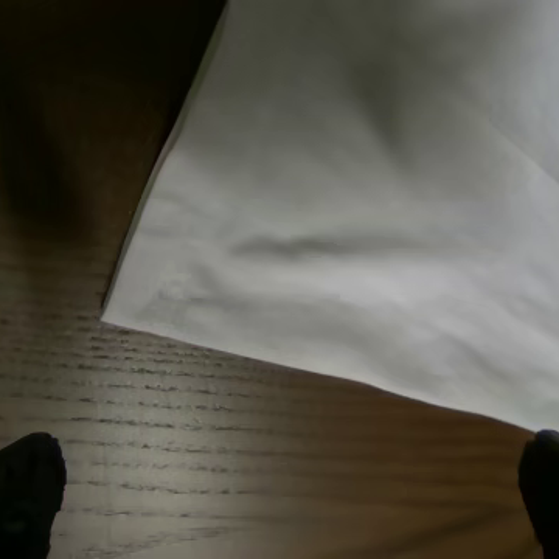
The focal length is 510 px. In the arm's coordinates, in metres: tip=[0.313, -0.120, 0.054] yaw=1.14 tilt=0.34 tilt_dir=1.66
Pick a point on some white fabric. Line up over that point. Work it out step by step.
White fabric: at (465, 222)
Where the gripper would land: (228, 333)
Gap right in the image ≈ 0.079 m
Gap up in the image ≈ 0.032 m
Image right, in the arm's axes = (cos(yaw), sin(yaw)) = (cos(1.14), sin(1.14)) = (0.418, 0.909)
Image up, in the arm's axes = (-sin(yaw), cos(yaw)) = (-0.909, 0.418)
Move = gap right × image right + gap up × image up = 0.079 × (0.418, 0.909) + 0.032 × (-0.909, 0.418) = (0.004, 0.085) m
Target = tip + move = (0.313, -0.120) + (0.004, 0.085) = (0.317, -0.035) m
Length of the move = √(0.004² + 0.085²) = 0.085 m
Lined up to begin with (within 0.02 m)? 0.085 ≥ 0.02, so no
